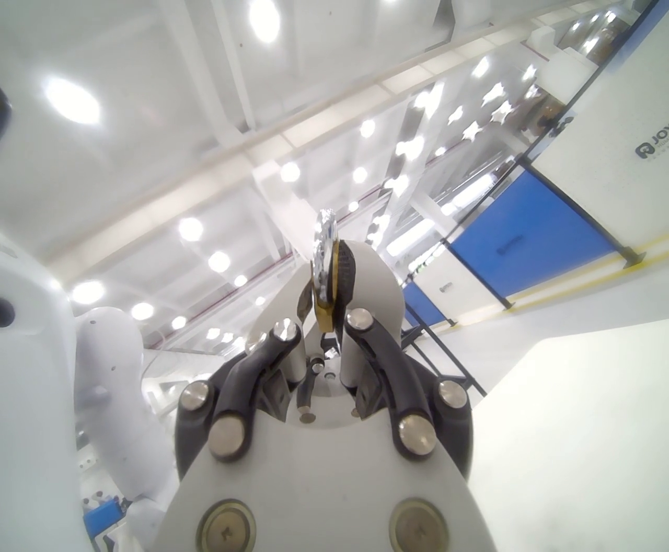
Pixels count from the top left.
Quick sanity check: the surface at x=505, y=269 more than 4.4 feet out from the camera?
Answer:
yes
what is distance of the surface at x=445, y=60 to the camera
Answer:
roughly 12.3 feet
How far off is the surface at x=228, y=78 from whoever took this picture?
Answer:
roughly 9.2 feet
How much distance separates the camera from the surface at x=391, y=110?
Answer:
roughly 14.1 feet
